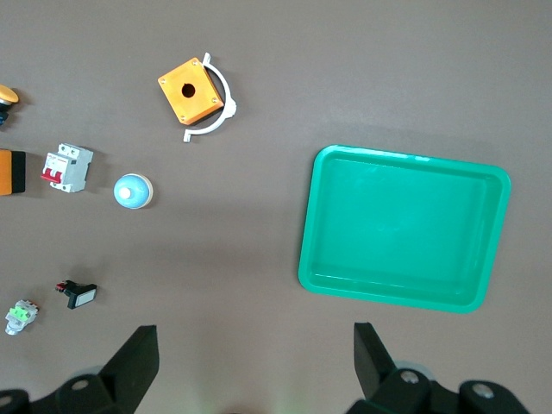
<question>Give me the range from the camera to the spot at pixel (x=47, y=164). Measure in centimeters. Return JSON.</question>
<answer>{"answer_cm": 54.0}</answer>
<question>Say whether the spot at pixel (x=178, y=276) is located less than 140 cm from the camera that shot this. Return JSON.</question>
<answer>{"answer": true}</answer>
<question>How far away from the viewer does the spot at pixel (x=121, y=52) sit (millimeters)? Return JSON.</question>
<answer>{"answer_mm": 571}</answer>
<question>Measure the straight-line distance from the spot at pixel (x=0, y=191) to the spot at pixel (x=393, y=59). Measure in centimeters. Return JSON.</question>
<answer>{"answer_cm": 70.3}</answer>
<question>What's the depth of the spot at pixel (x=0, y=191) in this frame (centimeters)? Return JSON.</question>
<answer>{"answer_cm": 56.5}</answer>
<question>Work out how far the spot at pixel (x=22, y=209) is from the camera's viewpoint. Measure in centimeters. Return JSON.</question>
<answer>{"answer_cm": 62.3}</answer>
